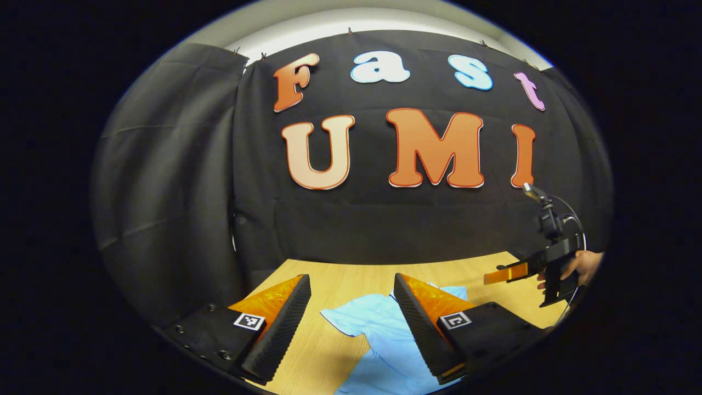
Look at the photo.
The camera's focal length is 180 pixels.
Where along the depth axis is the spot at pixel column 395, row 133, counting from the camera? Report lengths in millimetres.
582 millimetres

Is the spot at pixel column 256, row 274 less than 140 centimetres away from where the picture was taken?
yes

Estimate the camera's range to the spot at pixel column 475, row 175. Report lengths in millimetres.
541 millimetres

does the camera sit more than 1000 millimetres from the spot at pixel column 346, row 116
no

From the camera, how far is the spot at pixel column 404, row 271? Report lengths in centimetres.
66.1 centimetres

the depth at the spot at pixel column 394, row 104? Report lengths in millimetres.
554 millimetres

